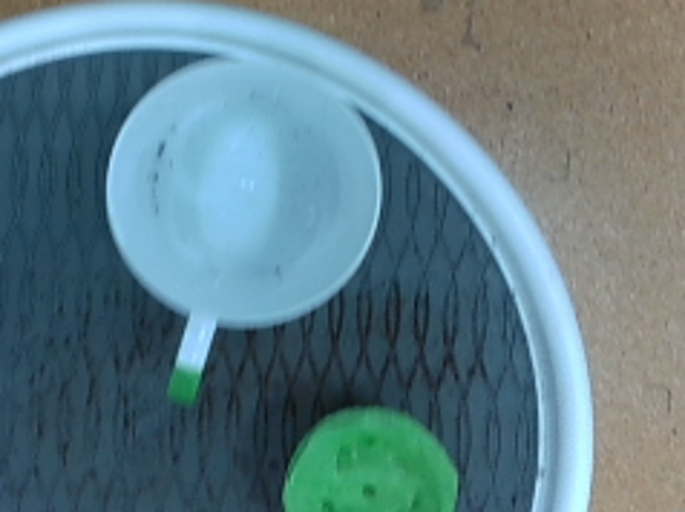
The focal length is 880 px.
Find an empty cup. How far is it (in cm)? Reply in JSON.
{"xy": [246, 191], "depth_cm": 30.1}
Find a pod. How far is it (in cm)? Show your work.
Pixel: (375, 464)
Endpoints: (292, 458), (447, 458)
Size in pixels = 447 - 292 = 155 px
True size: about 4.7 cm
Distance = focal length * true size / size in pixels = 880 * 4.7 / 155 = 26.7 cm
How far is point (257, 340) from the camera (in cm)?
31.1
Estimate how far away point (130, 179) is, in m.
0.262
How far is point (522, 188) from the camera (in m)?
0.488
